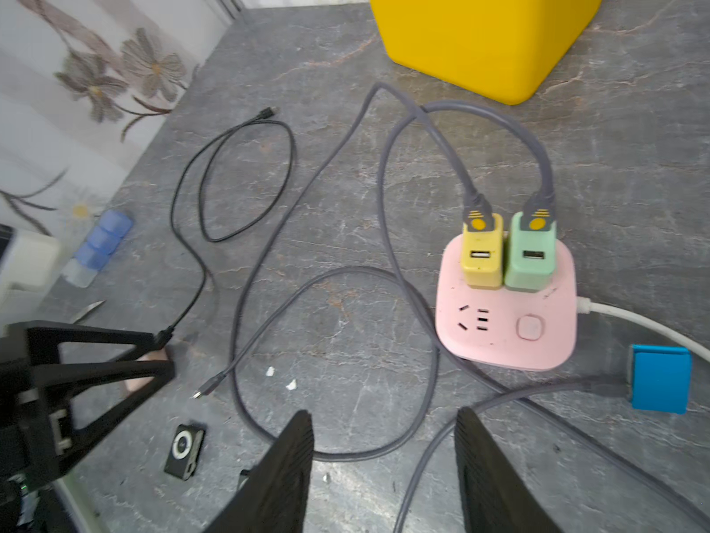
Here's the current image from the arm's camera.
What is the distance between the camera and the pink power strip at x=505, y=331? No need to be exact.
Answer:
210mm
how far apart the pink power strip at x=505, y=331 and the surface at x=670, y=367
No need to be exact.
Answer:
93mm
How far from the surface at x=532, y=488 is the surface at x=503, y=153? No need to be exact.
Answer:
264mm
